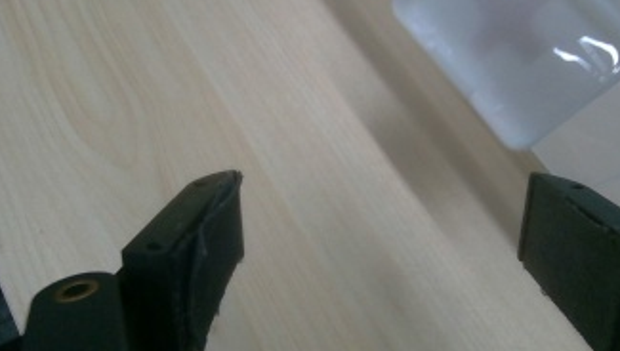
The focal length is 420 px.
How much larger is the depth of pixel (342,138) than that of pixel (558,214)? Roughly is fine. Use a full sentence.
Measured from the camera, pixel (342,138) sits behind pixel (558,214) by 4 inches.
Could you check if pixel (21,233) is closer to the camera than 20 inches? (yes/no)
yes
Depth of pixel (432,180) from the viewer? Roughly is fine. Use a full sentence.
From the lens, pixel (432,180) is about 7 inches away.
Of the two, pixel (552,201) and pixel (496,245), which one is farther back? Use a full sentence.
When pixel (552,201) and pixel (496,245) are compared by camera distance, the farther is pixel (496,245).
